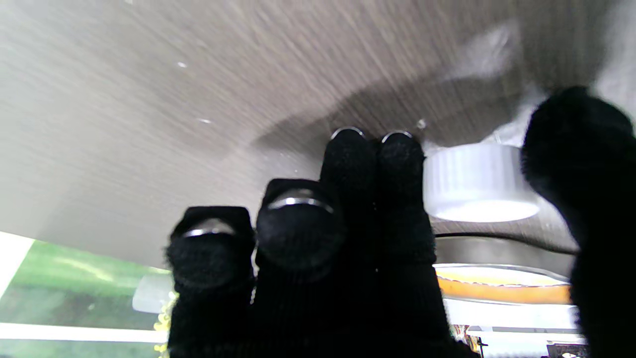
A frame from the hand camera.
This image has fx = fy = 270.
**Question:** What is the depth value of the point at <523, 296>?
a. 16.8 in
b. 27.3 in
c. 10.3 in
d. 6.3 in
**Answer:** c.

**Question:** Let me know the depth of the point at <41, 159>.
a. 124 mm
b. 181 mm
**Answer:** a.

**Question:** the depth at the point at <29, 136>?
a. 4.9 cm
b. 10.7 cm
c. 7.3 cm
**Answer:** b.

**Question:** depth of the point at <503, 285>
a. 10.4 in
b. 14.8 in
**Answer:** a.

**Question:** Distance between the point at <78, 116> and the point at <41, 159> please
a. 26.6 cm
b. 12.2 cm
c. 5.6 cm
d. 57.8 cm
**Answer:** c.

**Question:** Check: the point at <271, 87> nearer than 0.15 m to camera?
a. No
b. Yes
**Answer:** b.

